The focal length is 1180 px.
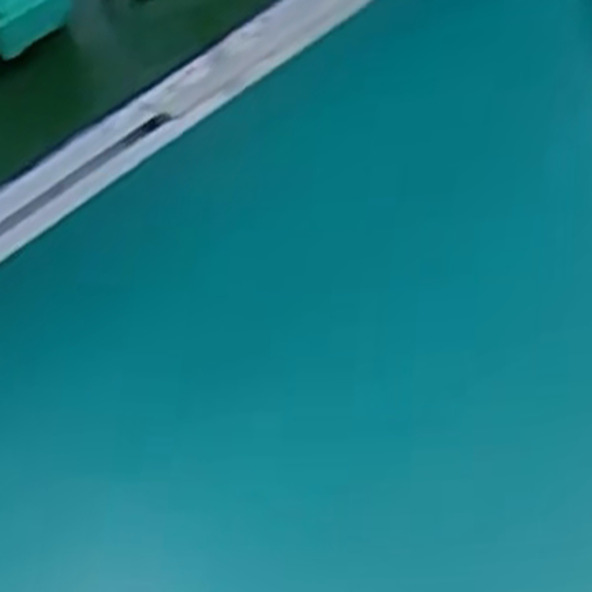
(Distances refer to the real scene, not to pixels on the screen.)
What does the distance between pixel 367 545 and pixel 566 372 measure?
14.9 cm

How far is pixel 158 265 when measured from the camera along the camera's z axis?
588 millimetres

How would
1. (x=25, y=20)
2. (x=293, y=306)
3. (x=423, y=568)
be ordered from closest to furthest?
(x=25, y=20) → (x=293, y=306) → (x=423, y=568)

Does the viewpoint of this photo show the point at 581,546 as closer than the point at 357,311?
No

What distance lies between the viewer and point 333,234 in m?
0.619

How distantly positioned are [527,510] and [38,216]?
34.9 cm

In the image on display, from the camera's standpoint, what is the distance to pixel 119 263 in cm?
57.3

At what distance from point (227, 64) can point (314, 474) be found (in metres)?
0.239

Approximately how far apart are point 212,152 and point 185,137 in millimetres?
20

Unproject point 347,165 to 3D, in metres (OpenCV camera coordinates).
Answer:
(0.026, -0.066, 0.599)

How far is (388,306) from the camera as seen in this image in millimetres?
646

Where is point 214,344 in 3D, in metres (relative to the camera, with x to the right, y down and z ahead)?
(-0.043, 0.026, 0.629)

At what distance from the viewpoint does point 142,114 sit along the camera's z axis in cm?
56.5

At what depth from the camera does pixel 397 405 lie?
679mm

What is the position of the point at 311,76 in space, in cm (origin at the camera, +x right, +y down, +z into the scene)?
(0.8, -10.8, 57.8)

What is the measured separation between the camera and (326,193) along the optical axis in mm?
605

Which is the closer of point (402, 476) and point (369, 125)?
point (369, 125)

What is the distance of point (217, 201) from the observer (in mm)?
586

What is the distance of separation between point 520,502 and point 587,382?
82mm

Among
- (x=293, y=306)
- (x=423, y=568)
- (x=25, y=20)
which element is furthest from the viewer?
(x=423, y=568)

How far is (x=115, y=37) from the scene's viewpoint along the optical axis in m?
0.616

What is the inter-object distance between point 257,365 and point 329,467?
7.7 centimetres
